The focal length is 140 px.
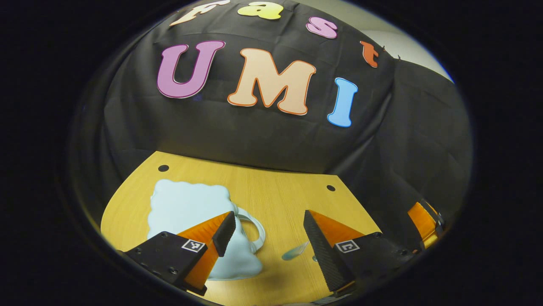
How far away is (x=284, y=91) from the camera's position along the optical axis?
48.3 centimetres

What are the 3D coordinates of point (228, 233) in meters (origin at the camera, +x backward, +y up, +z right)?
(-0.111, -0.088, -0.043)

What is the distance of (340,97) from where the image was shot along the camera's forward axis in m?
0.522

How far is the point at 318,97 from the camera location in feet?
1.706

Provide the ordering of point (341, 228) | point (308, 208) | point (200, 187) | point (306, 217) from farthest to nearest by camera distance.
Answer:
point (308, 208) → point (200, 187) → point (306, 217) → point (341, 228)

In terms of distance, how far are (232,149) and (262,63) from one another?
0.440m

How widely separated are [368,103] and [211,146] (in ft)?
2.706

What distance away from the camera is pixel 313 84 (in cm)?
49.1

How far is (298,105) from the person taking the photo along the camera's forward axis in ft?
1.680

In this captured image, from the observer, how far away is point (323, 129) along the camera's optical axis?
0.591 meters

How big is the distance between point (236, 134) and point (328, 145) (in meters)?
0.445

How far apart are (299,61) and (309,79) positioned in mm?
103

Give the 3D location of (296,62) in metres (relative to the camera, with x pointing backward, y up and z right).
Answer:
(-0.428, 0.437, 0.107)

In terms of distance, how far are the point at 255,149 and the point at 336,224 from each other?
20.97 inches

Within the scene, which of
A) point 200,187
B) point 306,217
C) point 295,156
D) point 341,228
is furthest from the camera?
point 295,156

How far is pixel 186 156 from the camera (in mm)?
594

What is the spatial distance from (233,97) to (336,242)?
21.70 inches

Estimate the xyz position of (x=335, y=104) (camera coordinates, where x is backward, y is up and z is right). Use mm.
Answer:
(-535, 271, 298)

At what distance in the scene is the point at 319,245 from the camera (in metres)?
0.083

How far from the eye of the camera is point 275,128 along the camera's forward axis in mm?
570

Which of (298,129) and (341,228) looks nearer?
(341,228)

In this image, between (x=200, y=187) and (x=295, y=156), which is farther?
(x=295, y=156)

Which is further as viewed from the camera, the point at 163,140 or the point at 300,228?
the point at 163,140
